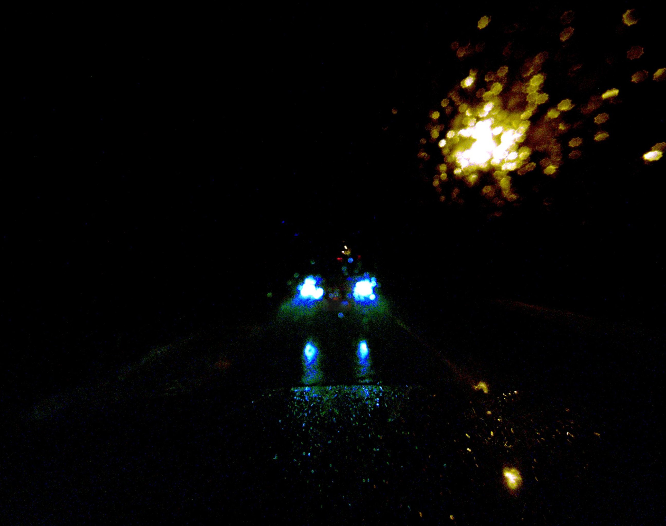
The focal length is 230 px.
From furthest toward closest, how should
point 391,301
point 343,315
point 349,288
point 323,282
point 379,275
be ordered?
point 379,275 > point 391,301 > point 323,282 > point 349,288 > point 343,315

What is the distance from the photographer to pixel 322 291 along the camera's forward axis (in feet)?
19.8

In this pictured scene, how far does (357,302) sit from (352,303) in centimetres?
20

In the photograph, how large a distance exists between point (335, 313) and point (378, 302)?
13.5 ft

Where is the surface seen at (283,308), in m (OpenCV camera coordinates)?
(-1.89, 1.58, 8.66)

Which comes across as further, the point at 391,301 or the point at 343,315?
the point at 391,301

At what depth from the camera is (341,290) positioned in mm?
6023

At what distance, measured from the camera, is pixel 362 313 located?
5.98 meters

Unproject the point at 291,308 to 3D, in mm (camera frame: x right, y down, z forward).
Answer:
(-1617, 1629, 8878)

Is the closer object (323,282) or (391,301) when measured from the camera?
(323,282)

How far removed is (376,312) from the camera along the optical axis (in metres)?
7.67

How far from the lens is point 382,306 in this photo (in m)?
8.69

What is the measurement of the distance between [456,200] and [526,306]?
7.14 m

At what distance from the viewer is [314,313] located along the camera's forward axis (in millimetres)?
5942

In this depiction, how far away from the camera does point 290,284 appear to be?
17.8 m

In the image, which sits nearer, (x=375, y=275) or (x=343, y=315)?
(x=343, y=315)

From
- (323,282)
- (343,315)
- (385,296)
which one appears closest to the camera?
(343,315)

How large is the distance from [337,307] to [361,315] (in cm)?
68

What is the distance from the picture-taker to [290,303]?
9789 millimetres

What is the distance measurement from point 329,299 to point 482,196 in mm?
10265

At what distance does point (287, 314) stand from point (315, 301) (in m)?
2.10

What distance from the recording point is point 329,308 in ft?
19.0

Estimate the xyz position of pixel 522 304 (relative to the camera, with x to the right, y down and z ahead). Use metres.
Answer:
(6.81, 1.42, 8.47)
